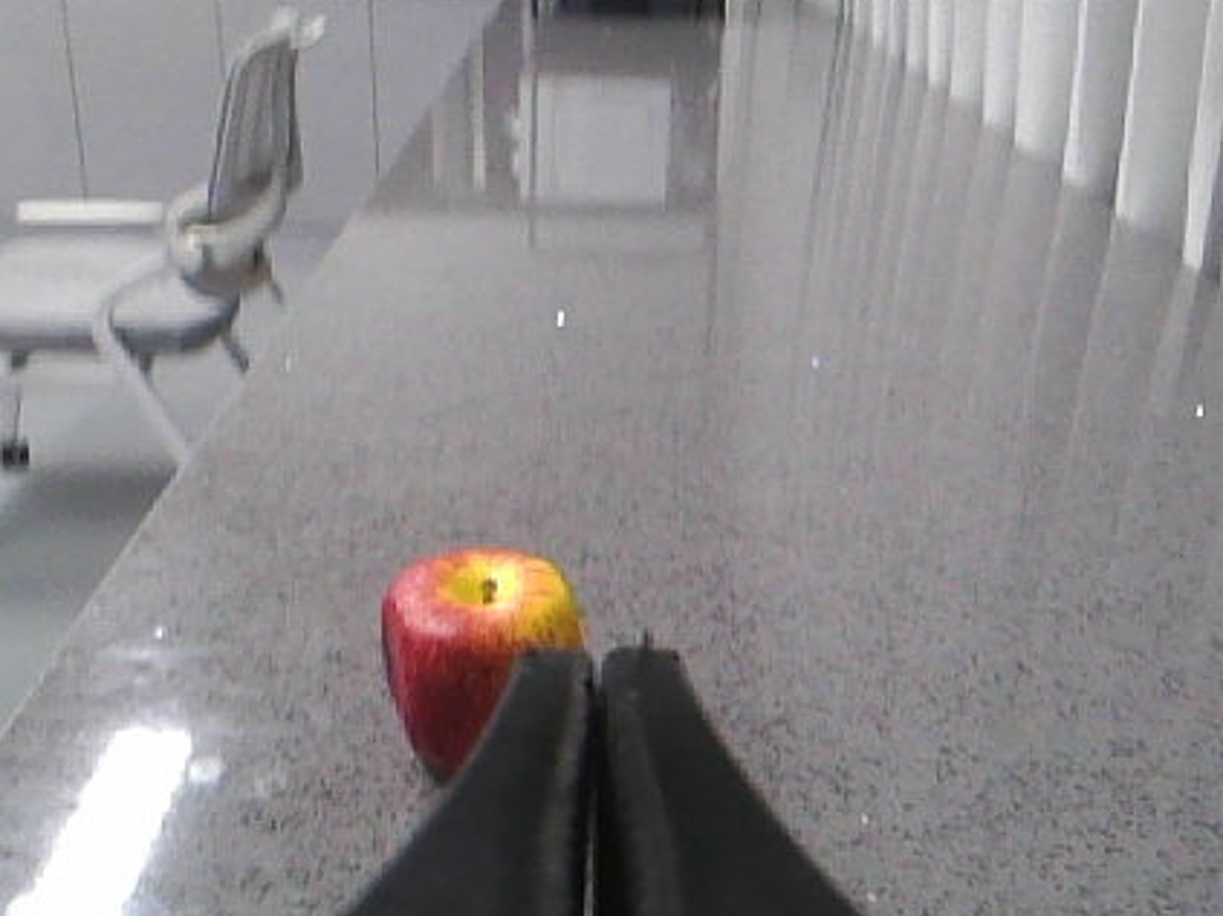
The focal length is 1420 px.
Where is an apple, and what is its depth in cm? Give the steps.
Location: (469, 608)
Endpoints: (398, 700), (542, 559)
Apparent size = √((542 - 398)² + (700 - 559)²) = 202 px
True size ≈ 6.8 cm
Depth = focal length · true size / apparent size = 1420 · 6.8 / 202 = 47.8 cm
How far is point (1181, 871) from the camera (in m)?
0.45
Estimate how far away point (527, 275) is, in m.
1.06
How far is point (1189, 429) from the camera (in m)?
0.79
